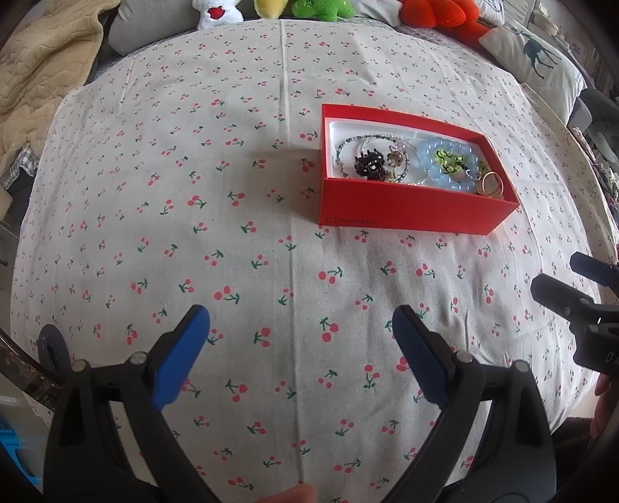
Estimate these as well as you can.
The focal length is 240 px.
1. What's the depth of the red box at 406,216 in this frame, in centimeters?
16.9 centimeters
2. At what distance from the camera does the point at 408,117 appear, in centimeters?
17.8 centimeters
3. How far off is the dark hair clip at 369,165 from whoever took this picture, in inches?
6.1 inches
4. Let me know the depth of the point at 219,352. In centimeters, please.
14.5 centimeters
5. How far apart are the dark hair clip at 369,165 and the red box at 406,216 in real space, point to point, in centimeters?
5.0 centimeters
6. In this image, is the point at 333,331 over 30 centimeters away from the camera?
no
